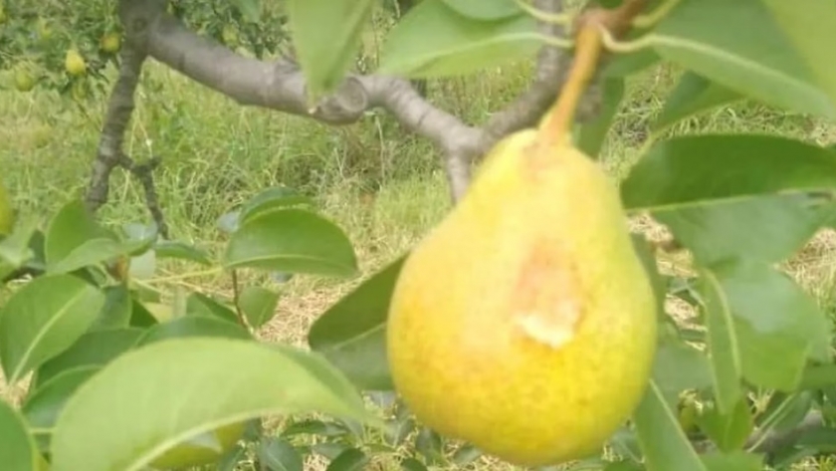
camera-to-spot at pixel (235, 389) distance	507 mm
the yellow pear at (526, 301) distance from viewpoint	514 mm
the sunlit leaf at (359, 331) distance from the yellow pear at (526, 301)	130 mm
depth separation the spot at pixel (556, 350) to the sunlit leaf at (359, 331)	130 mm
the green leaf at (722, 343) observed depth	592 mm
